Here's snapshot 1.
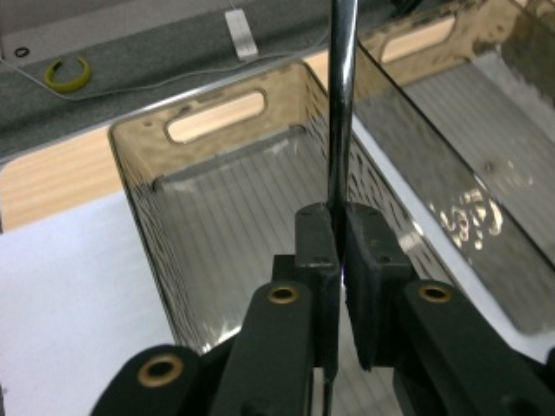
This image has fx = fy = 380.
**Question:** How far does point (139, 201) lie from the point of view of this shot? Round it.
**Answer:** Approximately 10 inches.

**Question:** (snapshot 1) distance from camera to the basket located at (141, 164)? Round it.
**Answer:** That's 12 inches.

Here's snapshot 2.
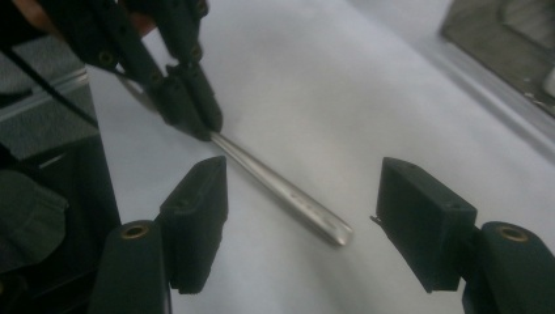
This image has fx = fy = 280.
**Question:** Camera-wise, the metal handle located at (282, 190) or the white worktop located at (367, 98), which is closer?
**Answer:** The metal handle is closest.

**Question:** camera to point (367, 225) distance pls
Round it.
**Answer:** Approximately 6 inches.

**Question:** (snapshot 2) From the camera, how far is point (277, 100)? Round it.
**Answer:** It's about 8 inches away.

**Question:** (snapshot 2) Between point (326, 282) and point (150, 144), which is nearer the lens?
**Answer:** Point (326, 282), I think.

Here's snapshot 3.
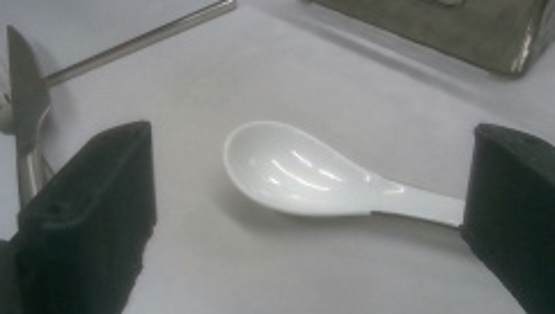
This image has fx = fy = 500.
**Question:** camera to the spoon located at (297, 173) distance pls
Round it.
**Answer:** Estimated at 8 inches.

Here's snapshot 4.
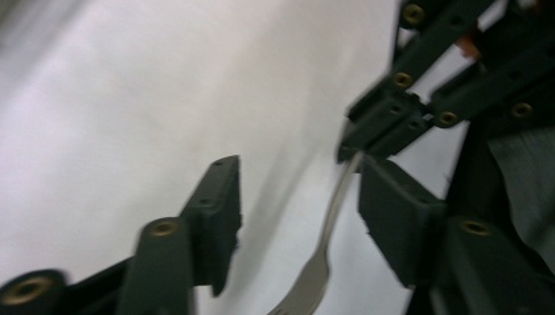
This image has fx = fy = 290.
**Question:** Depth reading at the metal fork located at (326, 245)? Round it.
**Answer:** Somewhere near 6 inches.

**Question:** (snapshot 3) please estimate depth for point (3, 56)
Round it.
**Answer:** It's roughly 13 inches from the lens.

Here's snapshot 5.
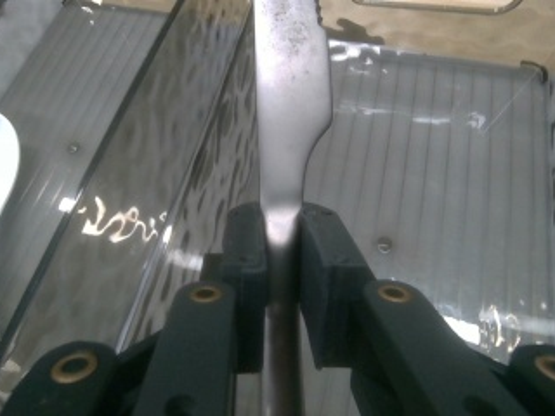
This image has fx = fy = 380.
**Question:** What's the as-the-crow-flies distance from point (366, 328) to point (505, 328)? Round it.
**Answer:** My estimate is 6 inches.

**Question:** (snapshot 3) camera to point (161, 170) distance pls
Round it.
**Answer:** It's roughly 9 inches from the lens.

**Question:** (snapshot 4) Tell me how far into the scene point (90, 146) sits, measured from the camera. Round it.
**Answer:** Close to 6 inches.

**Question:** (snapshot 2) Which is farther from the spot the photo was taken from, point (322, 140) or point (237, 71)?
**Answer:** Point (237, 71) is the more distant one.

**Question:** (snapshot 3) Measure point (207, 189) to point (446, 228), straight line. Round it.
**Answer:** Best guess: 4 inches.

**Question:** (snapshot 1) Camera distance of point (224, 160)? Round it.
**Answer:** Roughly 14 inches.

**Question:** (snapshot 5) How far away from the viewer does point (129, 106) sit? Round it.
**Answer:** Maybe 6 inches.

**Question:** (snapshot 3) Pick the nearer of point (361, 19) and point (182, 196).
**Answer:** The closer one is point (182, 196).

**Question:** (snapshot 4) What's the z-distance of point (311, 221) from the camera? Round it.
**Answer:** Estimated at 6 inches.

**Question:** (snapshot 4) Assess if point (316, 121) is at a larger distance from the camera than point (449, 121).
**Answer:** Yes

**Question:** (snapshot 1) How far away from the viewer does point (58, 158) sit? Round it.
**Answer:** About 15 inches from the camera.

